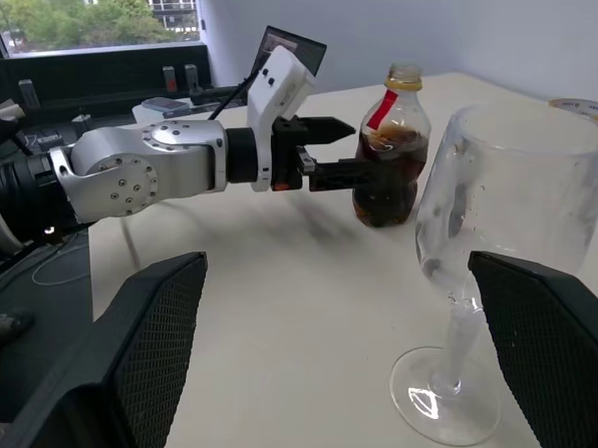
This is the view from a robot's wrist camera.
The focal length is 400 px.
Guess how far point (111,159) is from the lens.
281 mm
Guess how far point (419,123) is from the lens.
352 mm
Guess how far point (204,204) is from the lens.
439 mm
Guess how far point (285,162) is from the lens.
338 mm
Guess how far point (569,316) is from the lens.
67 mm
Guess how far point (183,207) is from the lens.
436 mm
